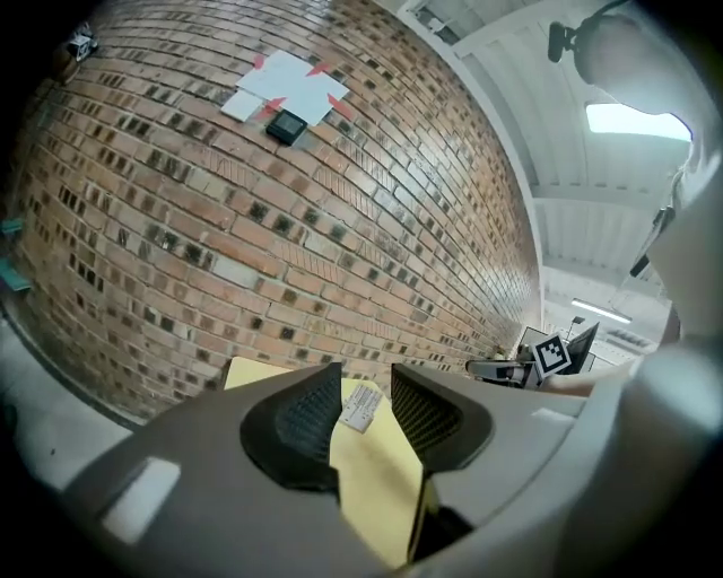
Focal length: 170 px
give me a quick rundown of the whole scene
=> A gripper with two black textured fingers is at a flat yellow item, in front of a large brick wall. White sheets are taped to the wall with a small dark box next to them. Off to the right there's a black and white square marker, and a white ceiling with lights above.
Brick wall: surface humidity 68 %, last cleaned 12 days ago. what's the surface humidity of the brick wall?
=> 68 %
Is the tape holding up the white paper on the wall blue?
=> No, the tape on the white paper is red.
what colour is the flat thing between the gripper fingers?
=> It's pale yellow, with a small whitish label on it.
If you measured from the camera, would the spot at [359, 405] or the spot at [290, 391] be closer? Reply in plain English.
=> The spot at [290, 391] is nearer the lens.
